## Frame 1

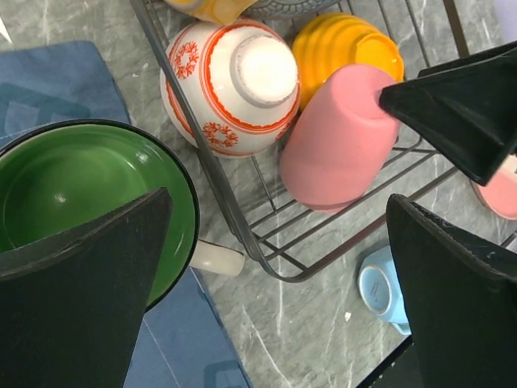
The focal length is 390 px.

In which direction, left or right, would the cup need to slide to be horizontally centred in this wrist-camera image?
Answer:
Left.
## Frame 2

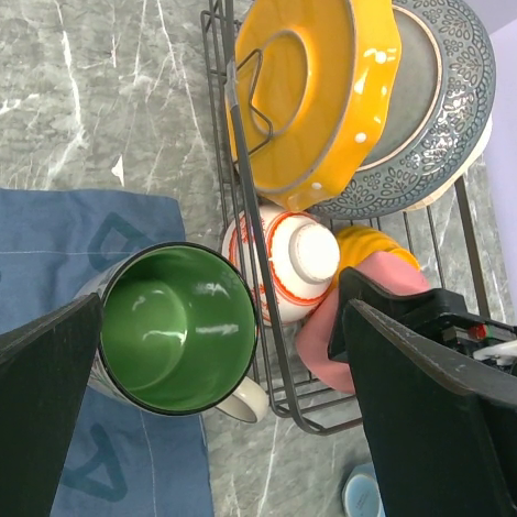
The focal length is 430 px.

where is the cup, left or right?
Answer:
Left.
